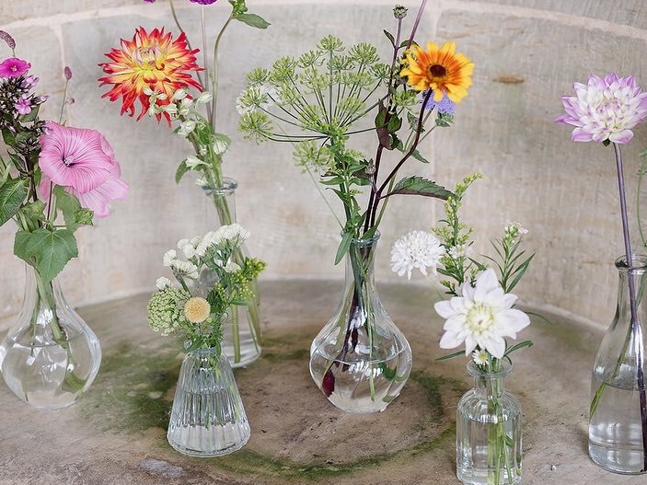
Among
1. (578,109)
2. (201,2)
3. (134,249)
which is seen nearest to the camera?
(578,109)

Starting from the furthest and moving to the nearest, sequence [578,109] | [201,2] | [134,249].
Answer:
[134,249] > [201,2] > [578,109]

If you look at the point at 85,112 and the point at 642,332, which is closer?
the point at 642,332

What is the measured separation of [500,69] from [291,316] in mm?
507

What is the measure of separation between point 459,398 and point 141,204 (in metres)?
0.63

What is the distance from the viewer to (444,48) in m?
1.10

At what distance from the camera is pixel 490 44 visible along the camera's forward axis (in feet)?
5.01

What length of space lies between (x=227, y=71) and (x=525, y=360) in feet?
2.11

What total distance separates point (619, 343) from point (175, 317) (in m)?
0.52

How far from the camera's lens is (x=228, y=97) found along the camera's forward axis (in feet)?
5.38

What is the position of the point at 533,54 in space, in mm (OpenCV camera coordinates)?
(307, -275, 1491)

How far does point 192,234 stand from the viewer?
1.73m

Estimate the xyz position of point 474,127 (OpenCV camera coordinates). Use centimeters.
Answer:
(23, -18, 158)

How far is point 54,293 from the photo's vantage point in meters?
1.36

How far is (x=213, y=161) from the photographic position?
139 cm

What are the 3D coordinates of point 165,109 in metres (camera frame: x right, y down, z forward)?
(-0.21, -0.17, 1.33)

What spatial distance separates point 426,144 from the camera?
63.5 inches

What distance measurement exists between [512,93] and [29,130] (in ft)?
2.31

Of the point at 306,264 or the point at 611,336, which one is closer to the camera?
the point at 611,336

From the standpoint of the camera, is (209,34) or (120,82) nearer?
(120,82)

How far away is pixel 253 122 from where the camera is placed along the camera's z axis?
1.26 metres

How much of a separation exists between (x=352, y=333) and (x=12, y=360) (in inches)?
18.0

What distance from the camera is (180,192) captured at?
1695mm
